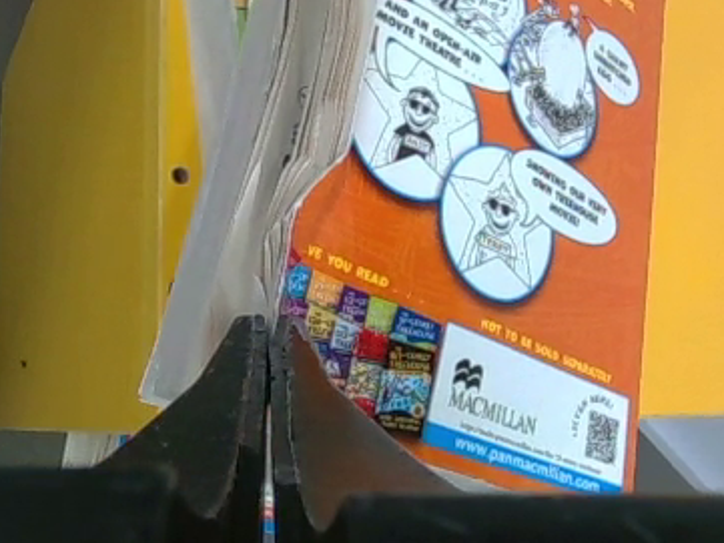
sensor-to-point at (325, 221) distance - 175 millimetres
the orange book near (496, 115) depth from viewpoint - 214 millimetres
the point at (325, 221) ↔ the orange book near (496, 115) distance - 66 millimetres
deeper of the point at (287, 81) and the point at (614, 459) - The point at (614, 459)
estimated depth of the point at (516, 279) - 209 millimetres
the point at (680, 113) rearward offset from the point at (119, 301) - 100 millimetres
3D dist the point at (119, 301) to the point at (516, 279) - 115 millimetres
